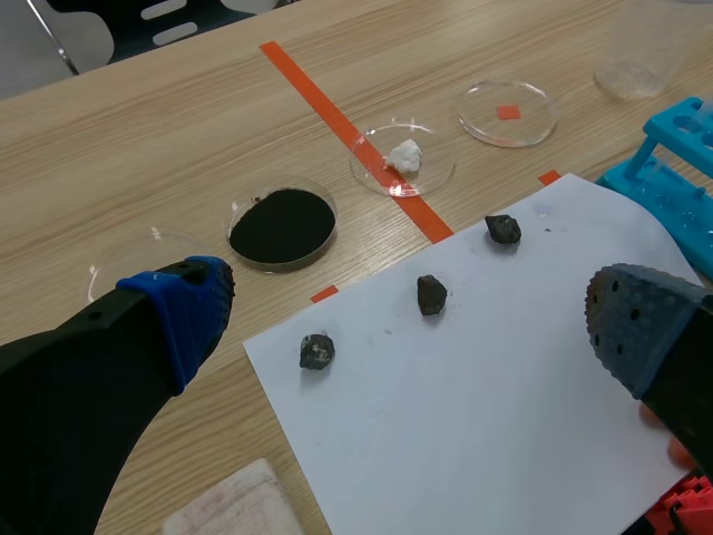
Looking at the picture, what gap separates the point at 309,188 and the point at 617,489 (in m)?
0.297

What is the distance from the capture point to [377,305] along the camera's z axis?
307mm

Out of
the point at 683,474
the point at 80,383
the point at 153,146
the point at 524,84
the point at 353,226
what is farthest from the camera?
the point at 524,84

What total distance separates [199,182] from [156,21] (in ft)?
2.813

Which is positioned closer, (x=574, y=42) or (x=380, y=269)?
(x=380, y=269)

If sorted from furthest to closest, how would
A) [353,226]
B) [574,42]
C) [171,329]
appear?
[574,42] > [353,226] > [171,329]

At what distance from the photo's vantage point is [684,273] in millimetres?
312

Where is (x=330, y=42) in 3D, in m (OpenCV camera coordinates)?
(-0.034, -0.260, 0.486)

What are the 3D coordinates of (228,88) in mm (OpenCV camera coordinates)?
(-135, -191, 445)

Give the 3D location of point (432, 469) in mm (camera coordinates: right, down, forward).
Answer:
(41, 111, 249)

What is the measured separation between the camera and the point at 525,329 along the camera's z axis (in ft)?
0.967

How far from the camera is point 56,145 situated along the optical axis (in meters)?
0.405

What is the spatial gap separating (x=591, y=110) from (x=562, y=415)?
30.1cm

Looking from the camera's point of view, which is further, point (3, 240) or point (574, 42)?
point (574, 42)

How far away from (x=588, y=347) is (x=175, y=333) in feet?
0.899

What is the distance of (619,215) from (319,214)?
0.237m

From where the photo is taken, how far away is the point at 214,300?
0.344 feet

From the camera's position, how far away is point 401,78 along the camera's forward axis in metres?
0.448

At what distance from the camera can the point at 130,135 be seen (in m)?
0.410

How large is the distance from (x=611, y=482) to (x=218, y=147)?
0.389 metres

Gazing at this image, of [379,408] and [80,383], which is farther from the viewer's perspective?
[379,408]

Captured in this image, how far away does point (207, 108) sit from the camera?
0.429 metres

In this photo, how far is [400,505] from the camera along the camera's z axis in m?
0.240
